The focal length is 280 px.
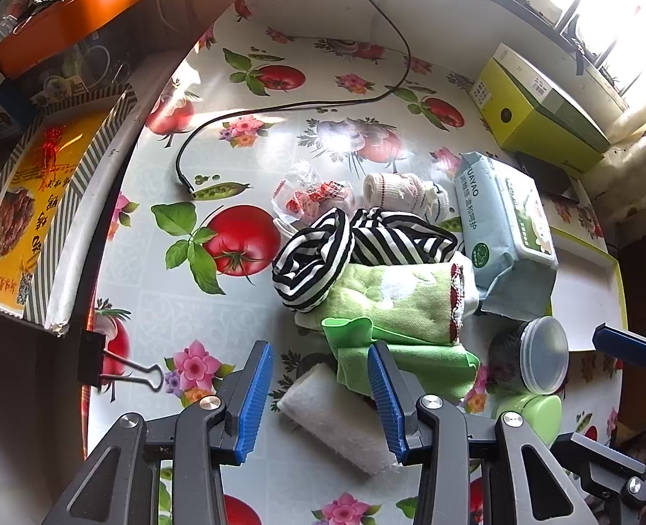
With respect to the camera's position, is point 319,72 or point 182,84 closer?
point 182,84

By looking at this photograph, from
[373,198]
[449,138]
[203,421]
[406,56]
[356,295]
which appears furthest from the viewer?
[406,56]

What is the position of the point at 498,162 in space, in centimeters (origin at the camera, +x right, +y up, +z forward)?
(19.1, 11.2, 25.0)

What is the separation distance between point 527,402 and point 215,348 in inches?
10.82

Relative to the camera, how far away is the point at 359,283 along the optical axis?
0.628 feet

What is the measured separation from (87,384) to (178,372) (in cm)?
10.2

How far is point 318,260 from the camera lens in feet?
0.592

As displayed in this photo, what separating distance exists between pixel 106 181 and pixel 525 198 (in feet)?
1.520

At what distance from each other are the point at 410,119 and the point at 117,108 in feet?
1.280

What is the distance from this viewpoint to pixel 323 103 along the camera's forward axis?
31.6 centimetres

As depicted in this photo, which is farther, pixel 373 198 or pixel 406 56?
pixel 406 56

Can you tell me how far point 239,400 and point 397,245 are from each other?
0.514ft

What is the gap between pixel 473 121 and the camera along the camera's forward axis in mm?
368

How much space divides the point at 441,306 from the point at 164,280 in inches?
8.47

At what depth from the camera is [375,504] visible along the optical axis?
6.75 inches

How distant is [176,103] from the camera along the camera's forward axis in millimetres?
253

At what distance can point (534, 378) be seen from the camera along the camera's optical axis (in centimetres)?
16.9

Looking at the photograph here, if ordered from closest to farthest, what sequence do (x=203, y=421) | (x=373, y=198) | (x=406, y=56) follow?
(x=203, y=421)
(x=373, y=198)
(x=406, y=56)

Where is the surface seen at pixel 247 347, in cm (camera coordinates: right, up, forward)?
(-5.9, -6.6, 20.7)

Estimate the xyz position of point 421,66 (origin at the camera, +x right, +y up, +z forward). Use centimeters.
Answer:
(18.1, 36.3, 40.1)

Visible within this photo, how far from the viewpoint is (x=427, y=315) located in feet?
0.513

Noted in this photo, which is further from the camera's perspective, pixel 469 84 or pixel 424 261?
pixel 469 84

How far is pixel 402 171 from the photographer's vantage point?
0.292 m
